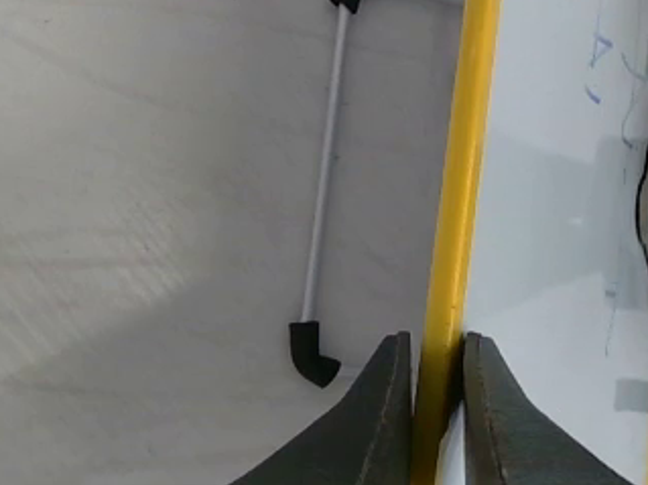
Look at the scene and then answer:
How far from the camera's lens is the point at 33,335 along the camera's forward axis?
0.266m

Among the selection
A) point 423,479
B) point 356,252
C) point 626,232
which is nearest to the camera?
point 423,479

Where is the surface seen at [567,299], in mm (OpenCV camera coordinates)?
(63, 15, 200)

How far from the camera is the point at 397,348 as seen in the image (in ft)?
0.435

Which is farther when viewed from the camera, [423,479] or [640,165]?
[640,165]

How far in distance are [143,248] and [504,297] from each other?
0.149 m

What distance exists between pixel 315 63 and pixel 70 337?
12.7cm

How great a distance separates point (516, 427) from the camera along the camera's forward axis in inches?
3.73

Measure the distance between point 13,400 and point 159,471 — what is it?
51mm

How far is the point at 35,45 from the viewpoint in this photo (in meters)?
0.272

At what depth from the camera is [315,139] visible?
0.295 m

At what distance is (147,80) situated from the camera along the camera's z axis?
11.04 inches

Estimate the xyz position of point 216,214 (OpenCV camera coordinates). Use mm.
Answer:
(-36, -10, 284)

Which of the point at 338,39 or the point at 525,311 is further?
the point at 338,39

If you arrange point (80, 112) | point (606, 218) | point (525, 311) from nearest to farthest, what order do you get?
point (525, 311) < point (606, 218) < point (80, 112)

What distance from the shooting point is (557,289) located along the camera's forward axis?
0.634 ft

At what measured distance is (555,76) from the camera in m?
0.181

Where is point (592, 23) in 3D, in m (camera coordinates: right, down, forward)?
(0.071, -0.058, 0.204)

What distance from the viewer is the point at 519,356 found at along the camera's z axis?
0.174 meters

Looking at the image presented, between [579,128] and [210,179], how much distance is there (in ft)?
0.440

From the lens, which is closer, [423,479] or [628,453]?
[423,479]

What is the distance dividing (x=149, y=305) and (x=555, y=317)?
5.57 inches

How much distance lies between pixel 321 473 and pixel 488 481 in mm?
17
